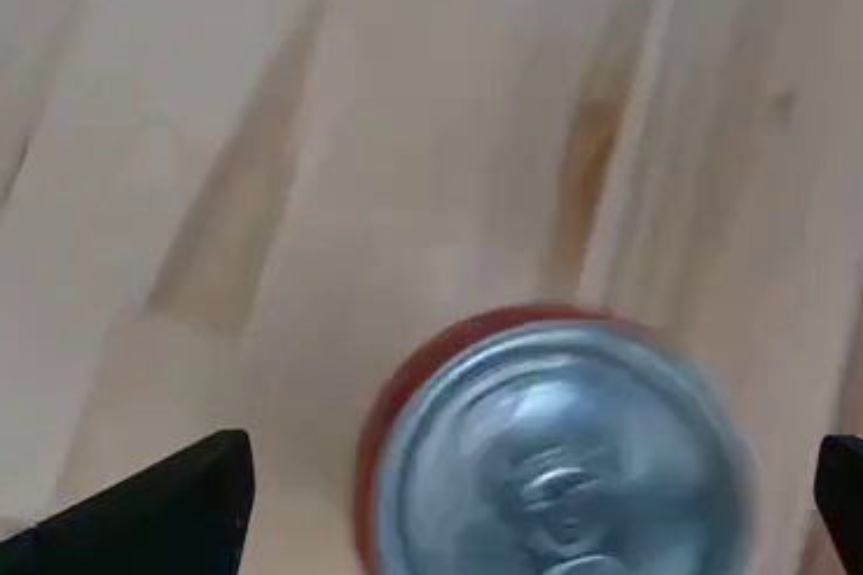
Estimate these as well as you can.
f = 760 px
The in-plane displacement between the gripper axis and the red canned beverage amounts to 0.000 m right and 0.006 m down.
